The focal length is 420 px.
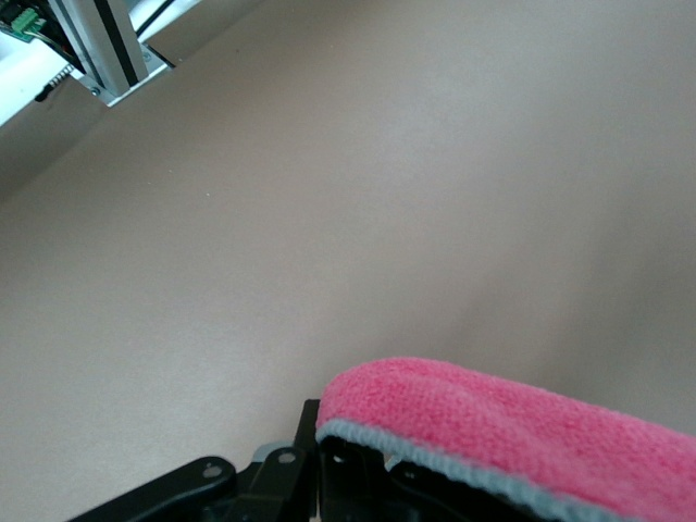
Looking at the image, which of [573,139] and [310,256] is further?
[573,139]

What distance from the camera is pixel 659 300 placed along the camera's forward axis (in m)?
0.445

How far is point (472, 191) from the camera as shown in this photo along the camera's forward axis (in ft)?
1.445

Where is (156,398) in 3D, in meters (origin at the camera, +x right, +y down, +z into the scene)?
(-0.149, 0.101, 0.319)

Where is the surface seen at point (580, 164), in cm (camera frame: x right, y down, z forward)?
(26.4, -11.7, 48.4)

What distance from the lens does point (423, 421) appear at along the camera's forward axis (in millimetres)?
117

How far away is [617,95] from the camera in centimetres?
53.4

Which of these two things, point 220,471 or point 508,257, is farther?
point 508,257

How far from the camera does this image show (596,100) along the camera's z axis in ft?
1.716

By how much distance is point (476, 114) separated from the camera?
1.560 ft

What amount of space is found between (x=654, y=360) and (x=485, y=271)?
195 mm

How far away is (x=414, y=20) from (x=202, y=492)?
0.544 metres

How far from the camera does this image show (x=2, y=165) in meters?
0.351

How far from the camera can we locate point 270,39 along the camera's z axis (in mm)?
450

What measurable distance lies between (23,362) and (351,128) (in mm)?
347

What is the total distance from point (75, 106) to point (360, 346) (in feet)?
1.105

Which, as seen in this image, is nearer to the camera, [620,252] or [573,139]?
[620,252]

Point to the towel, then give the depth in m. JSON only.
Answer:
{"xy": [522, 438], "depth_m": 0.115}
